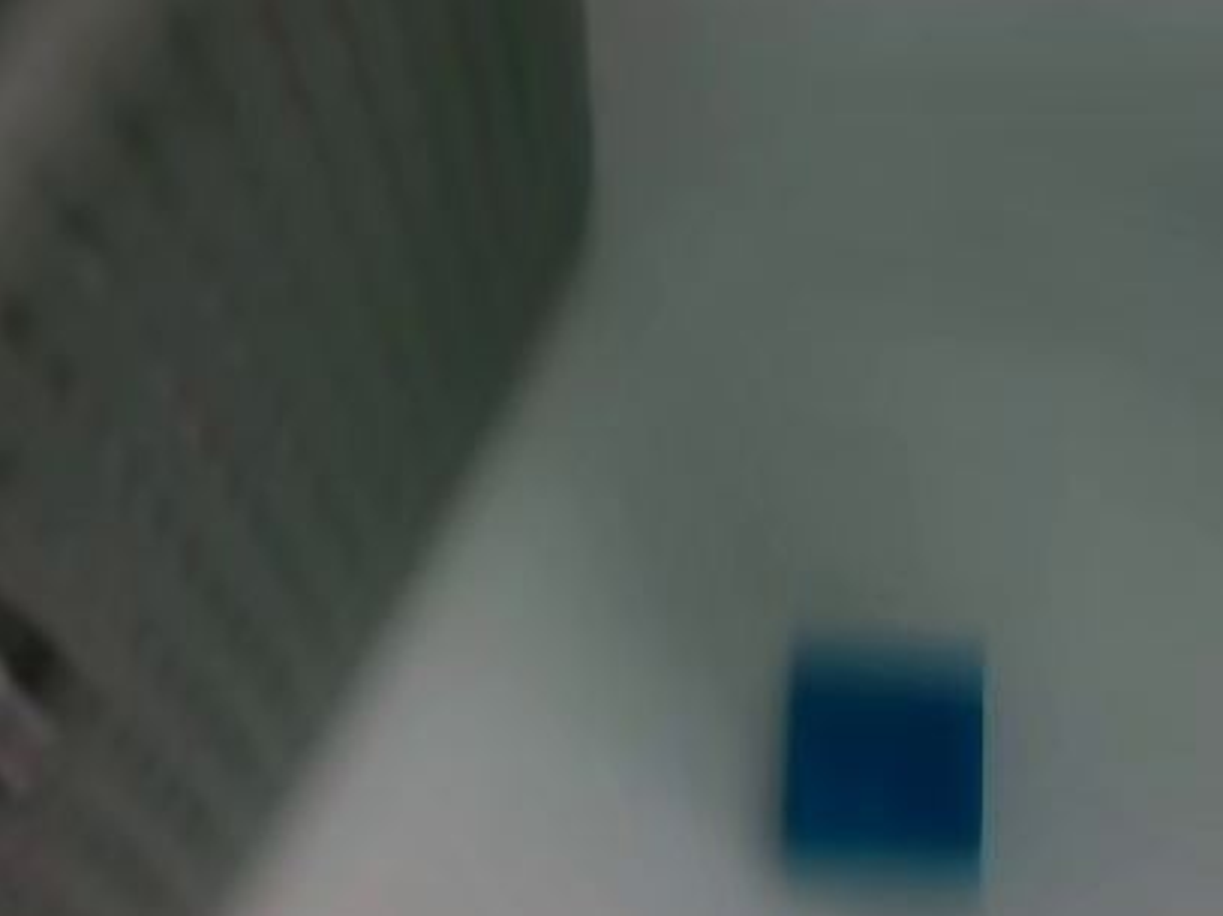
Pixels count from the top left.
From the image, the width of the blue block is estimated at 3.3 centimeters.
